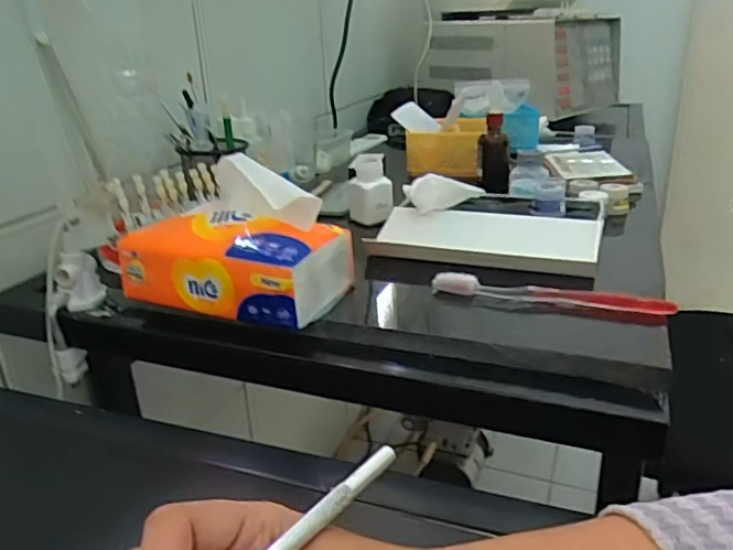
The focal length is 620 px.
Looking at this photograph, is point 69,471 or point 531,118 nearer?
point 69,471

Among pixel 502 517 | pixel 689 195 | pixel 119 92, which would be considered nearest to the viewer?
pixel 502 517

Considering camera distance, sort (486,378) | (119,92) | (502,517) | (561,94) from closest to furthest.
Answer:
(502,517) < (486,378) < (119,92) < (561,94)

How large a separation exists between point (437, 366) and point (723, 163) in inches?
56.02

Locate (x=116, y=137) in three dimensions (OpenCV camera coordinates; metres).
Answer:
(-0.249, -0.137, 0.619)

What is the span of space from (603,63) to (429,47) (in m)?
0.42

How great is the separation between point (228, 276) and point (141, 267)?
90 mm

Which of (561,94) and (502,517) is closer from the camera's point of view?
(502,517)

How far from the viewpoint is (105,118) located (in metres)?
0.61

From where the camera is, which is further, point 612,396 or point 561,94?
point 561,94

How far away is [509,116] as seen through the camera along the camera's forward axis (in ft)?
3.38

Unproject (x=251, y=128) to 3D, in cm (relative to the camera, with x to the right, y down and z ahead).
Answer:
(-15.8, -20.3, 85.7)

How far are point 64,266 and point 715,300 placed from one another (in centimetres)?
168.2

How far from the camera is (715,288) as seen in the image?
167.4 cm

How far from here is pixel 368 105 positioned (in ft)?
4.99

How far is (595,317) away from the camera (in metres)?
0.49

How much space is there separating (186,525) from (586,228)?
0.50 meters

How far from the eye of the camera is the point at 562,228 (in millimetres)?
622

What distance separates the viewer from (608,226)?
703 mm

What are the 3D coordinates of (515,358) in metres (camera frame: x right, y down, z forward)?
(0.107, 0.060, 0.439)

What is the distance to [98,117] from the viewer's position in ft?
1.98

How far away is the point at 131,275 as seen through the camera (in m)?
0.52

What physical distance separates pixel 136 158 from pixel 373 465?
0.49 m
